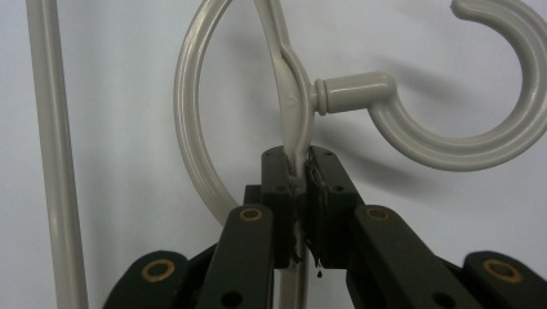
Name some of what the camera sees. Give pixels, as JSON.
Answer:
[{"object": "hanger", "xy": [293, 110]}]

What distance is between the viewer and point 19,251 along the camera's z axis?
13.5 cm

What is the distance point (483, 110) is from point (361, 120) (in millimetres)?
59

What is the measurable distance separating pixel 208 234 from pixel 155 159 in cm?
4.5

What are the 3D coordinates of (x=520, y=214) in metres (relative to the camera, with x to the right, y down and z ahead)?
(0.113, 0.028, 0.128)

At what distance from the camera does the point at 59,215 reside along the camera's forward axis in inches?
4.39

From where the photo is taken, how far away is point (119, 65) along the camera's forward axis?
0.14 meters

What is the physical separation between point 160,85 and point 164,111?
0.01 meters

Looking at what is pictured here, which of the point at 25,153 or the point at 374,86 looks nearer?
the point at 374,86

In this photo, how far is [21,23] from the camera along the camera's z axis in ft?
0.49

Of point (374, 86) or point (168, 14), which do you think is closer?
point (374, 86)

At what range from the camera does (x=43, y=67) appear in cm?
12.2

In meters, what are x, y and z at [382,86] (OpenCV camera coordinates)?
(0.034, -0.021, 0.087)

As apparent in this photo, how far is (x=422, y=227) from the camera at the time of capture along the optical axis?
12.9 cm

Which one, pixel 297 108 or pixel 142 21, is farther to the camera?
pixel 142 21

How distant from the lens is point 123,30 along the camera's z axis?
0.15 meters

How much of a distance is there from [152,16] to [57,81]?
0.187ft

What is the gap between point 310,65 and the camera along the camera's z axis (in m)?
0.14
